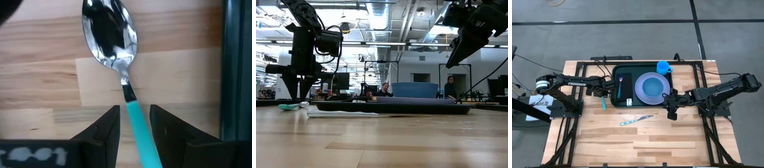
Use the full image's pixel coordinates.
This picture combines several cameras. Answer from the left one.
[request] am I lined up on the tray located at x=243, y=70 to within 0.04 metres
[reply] no
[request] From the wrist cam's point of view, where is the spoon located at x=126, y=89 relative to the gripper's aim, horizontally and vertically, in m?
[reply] left 0.007, then up 0.010
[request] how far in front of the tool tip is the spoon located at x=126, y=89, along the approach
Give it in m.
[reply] 0.021
